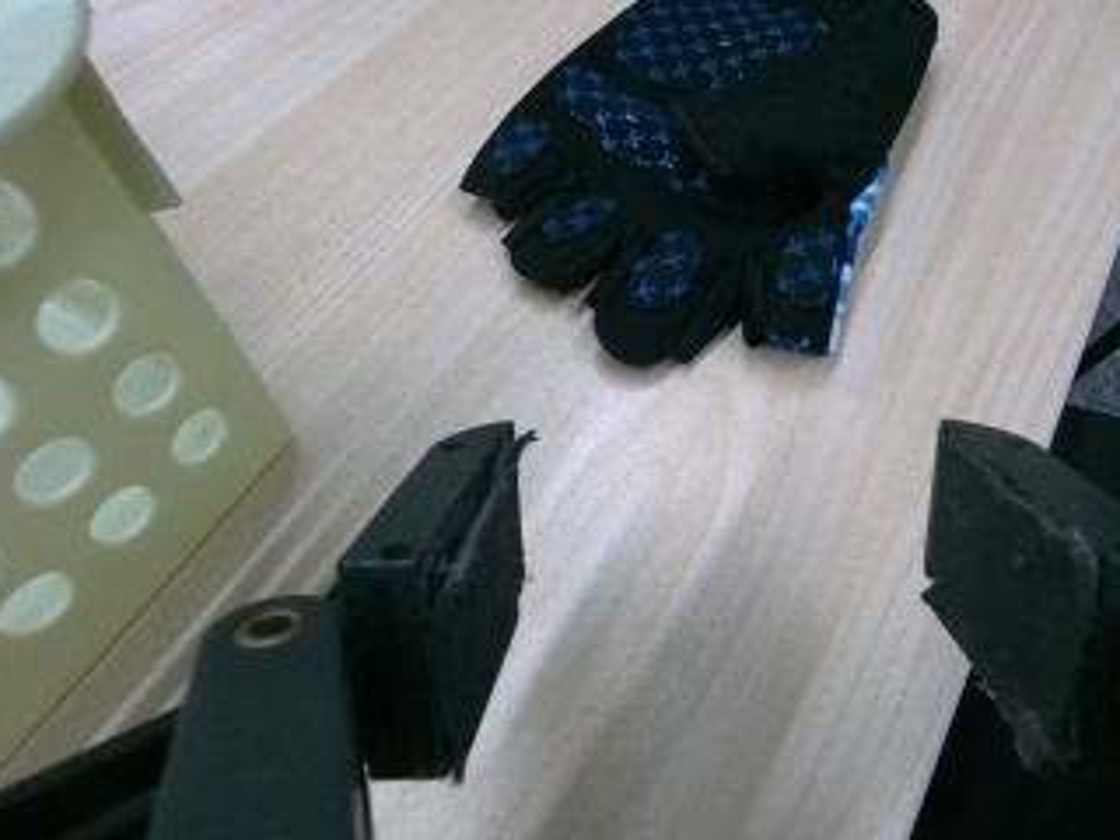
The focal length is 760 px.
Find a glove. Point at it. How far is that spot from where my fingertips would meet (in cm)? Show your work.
Where the fingertips would meet: pixel (733, 470), depth: about 11.4 cm
Glove: pixel (680, 166), depth: about 17.1 cm
Ahead = object depth - fingertip depth = 17.1 - 11.4 = 5.7 cm
Right of the fingertips: about -0.7 cm
Down from the fingertips: about -6.5 cm
Distance = sqrt(ahead^2 + right^2 + down^2) = sqrt(5.7^2 + (-0.7)^2 + (-6.5)^2) = 8.7 cm
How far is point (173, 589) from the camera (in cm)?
12.6
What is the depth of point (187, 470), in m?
0.11
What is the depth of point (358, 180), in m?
0.18
